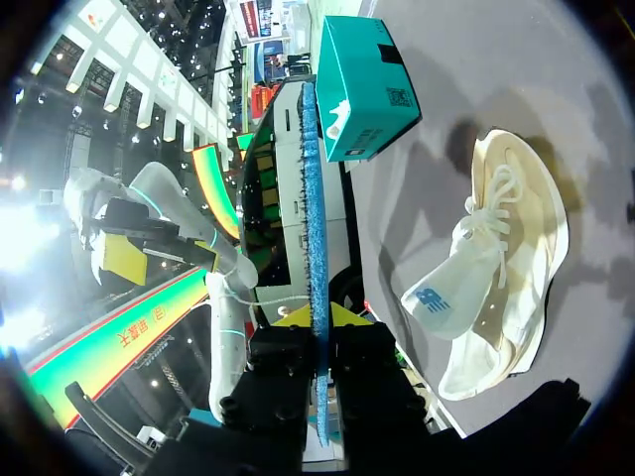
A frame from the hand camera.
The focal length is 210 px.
[request] In the actual world, the spot at (171, 90) is how far from the spot at (165, 276) (meters)?
[reply] 5.64
[request] Is the separation between the spot at (351, 103) and the camera under 0.66 m? Return a boolean.
[reply] True
[request] The spot at (400, 146) — depth (meters)?
[reply] 0.43
[request] How far from the spot at (351, 103) is the spot at (281, 126) (meters)?
[reply] 2.52
[request] Tell me the distance from the viewpoint to the spot at (159, 269). I need it in meters.
[reply] 4.29
[request] Can you estimate how far the spot at (439, 192) is from the spot at (400, 146) (meters)?
[reply] 0.17
